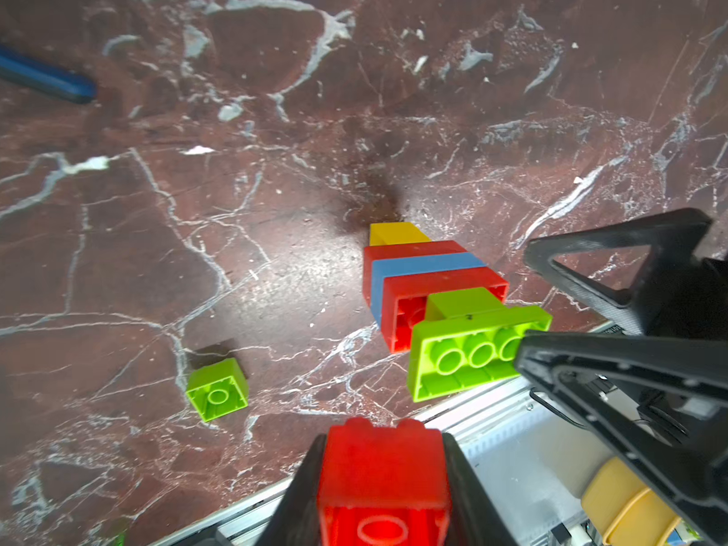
Q1. How big is the depth gap between the spot at [281, 30] and the spot at [659, 361]? I need it in millimeters.
A1. about 81 millimeters

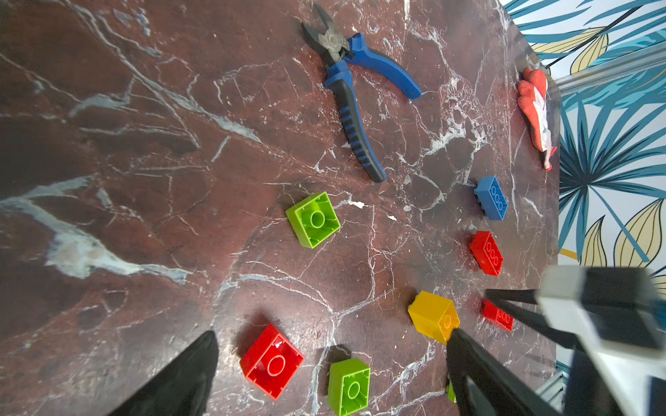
Q2. How big is the depth gap between the yellow brick at [435, 316] and the red brick at [272, 362]? I need it in millimeters.
A2. about 77 millimeters

